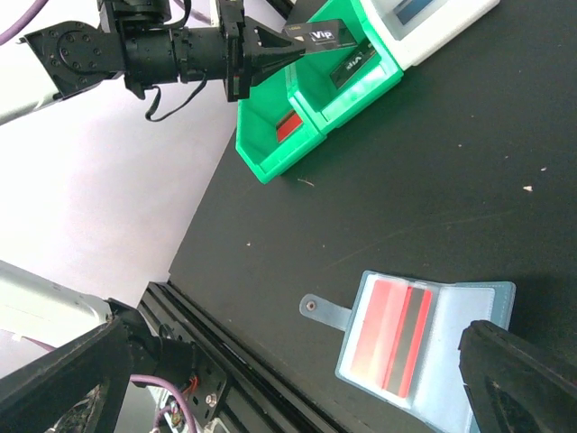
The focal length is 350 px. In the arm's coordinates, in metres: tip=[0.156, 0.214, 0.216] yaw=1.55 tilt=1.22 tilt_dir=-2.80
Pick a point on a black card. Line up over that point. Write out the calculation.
Black card: pixel (321, 35)
Spot straight below the gripper: (534, 413)
Gap right in the picture ≈ -0.065 m
Gap up in the picture ≈ 0.415 m
Picture right, in the arm's axes = (cos(yaw), sin(yaw)) = (cos(1.55), sin(1.55)) = (0.021, 1.000)
Picture up, in the arm's axes = (-sin(yaw), cos(yaw)) = (-1.000, 0.021)
Move = gap right × picture right + gap up × picture up = -0.065 × (0.021, 1.000) + 0.415 × (-1.000, 0.021) = (-0.416, -0.056) m
Target = tip + move = (0.156, 0.214) + (-0.416, -0.056) = (-0.260, 0.158) m
Distance to move = √((-0.416)² + (-0.056)²) = 0.420 m
Lined up before moving (within 0.02 m)? 0.420 ≥ 0.02, so no
